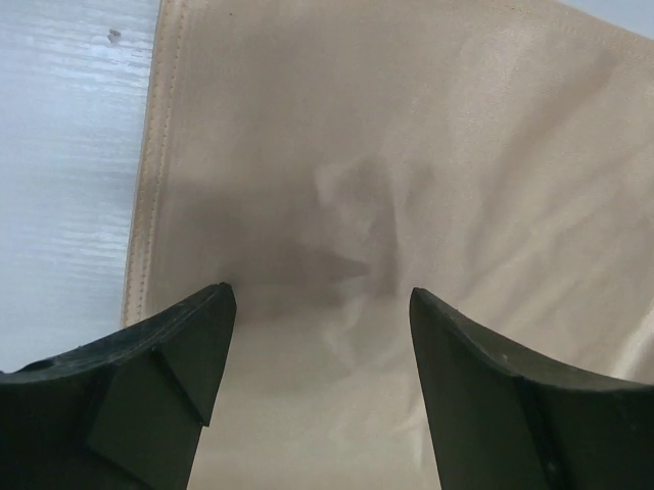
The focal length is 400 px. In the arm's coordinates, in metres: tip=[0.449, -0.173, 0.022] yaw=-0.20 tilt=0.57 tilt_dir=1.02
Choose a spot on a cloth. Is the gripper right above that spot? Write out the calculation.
Cloth: at (348, 153)
Going straight down, the gripper lands at: (314, 281)
Offset right in the image ≈ 0.012 m
Offset up in the image ≈ 0.049 m
Image right, in the arm's axes = (cos(yaw), sin(yaw)) = (cos(-0.20), sin(-0.20)) = (0.980, -0.199)
Image up, in the arm's axes = (-sin(yaw), cos(yaw)) = (0.199, 0.980)
Move = offset right * image right + offset up * image up = 0.012 * (0.980, -0.199) + 0.049 * (0.199, 0.980) = (0.022, 0.046) m
Target = tip + move = (0.449, -0.173) + (0.022, 0.046) = (0.471, -0.127) m
Length of the move = sqrt(0.022^2 + 0.046^2) = 0.051 m
Lined up (within 0.02 m)? 0.051 >= 0.02, so no
